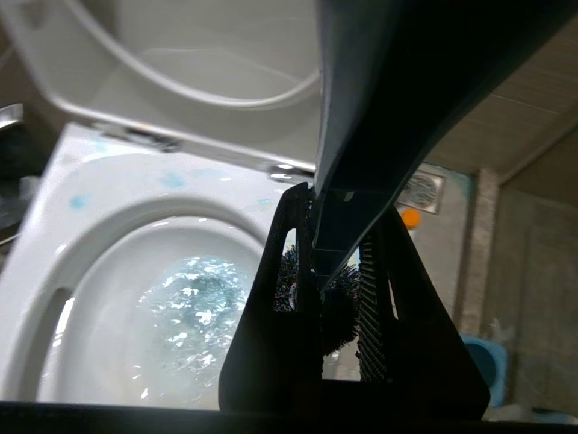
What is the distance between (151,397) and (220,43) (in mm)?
455

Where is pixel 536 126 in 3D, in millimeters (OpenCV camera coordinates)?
(463, -169, 712)

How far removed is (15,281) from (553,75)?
2.611 feet

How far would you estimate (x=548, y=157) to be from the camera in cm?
73.5

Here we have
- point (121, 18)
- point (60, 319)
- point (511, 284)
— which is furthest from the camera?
point (511, 284)

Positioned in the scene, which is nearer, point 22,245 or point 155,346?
point 22,245

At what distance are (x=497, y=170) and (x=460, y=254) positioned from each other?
0.677 feet

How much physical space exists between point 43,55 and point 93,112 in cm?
7.8

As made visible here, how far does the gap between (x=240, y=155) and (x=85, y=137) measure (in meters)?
0.199

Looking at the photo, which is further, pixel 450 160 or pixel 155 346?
pixel 450 160

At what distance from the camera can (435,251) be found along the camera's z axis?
876 millimetres

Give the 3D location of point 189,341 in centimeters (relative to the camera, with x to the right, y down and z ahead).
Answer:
(-14.7, 18.5, 57.8)

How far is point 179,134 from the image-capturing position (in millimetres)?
455

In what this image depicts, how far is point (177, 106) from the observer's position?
0.419 metres

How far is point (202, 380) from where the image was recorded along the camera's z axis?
0.545 meters

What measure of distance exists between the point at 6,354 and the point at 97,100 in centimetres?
28.5

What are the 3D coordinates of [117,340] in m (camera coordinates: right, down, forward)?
(-0.236, 0.170, 0.536)

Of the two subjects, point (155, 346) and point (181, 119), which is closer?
point (181, 119)

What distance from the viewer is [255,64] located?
36.1 centimetres

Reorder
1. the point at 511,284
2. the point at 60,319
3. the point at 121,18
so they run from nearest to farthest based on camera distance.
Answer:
1. the point at 121,18
2. the point at 60,319
3. the point at 511,284

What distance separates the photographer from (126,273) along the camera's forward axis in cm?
53.7

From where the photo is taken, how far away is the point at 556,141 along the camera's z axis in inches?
27.74

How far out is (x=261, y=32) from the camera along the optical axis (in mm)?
334
